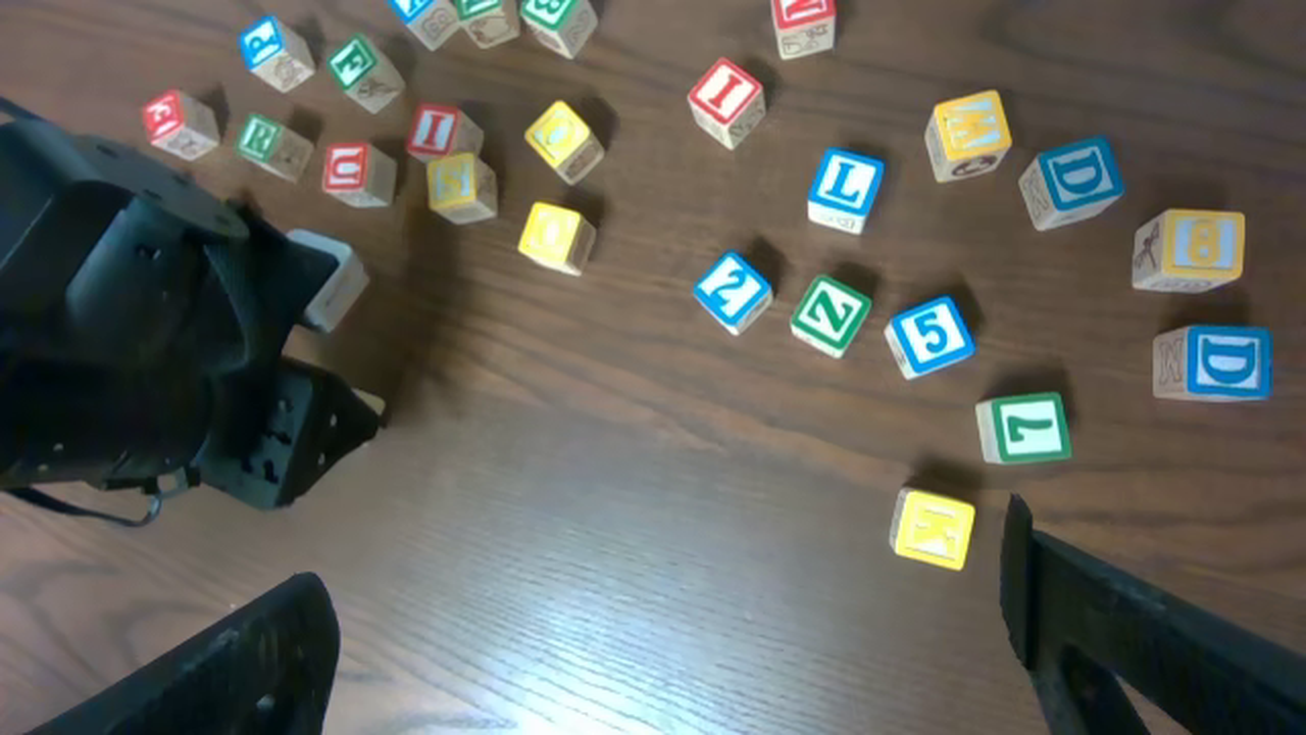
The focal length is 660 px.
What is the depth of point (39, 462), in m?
0.23
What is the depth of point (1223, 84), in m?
0.32
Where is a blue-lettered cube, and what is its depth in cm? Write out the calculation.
Position in the image: (1072, 184)
Endpoints: (1059, 147), (1083, 219)
Span in the image = sqrt((1083 - 1059)^2 + (219 - 147)^2) = 76 px
Actual span ≈ 3.6 cm
Depth = focal length * actual span / span in the image = 660 * 3.6 / 76 = 31.3 cm
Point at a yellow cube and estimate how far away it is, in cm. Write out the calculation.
Position in the image: (931, 517)
Endpoints: (923, 560), (939, 497)
Span in the image = sqrt((939 - 923)^2 + (560 - 497)^2) = 65 px
Actual span ≈ 3.0 cm
Depth = focal length * actual span / span in the image = 660 * 3.0 / 65 = 30.5 cm
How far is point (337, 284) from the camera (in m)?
0.33
